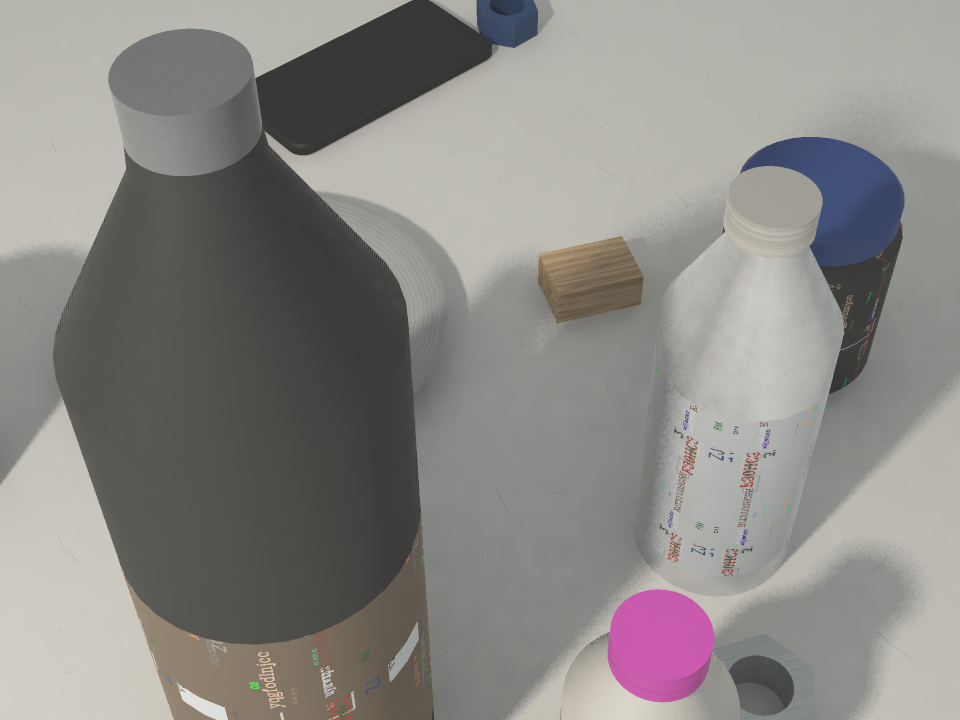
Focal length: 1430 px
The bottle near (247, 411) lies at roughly 12.7 inches from the camera.
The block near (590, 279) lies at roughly 26.3 inches from the camera.
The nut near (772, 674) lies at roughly 21.2 inches from the camera.
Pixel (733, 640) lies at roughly 22.1 inches from the camera.
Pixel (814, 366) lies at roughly 18.9 inches from the camera.
